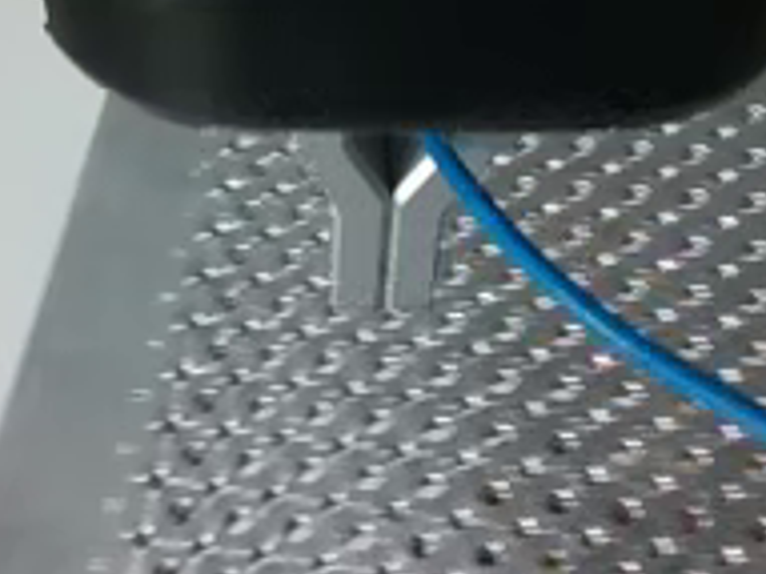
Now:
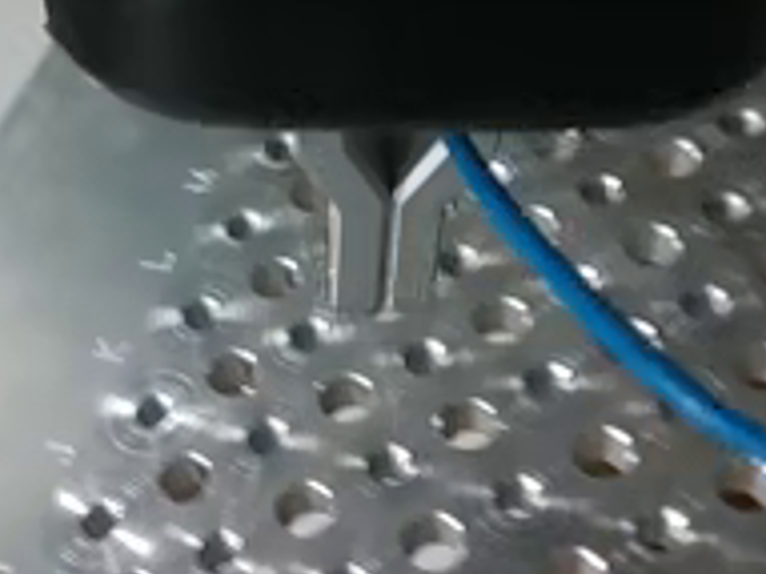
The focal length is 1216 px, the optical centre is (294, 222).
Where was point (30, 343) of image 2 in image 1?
out of view
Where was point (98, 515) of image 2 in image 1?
out of view
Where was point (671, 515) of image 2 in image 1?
out of view
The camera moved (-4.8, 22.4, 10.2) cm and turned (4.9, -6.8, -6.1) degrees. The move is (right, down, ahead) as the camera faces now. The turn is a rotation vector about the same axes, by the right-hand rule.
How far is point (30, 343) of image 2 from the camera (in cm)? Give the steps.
In image 1: out of view, so can't triangulate
Depth ≈ 21.4 cm
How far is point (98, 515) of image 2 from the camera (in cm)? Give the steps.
In image 1: out of view, so can't triangulate
Depth ≈ 19.0 cm
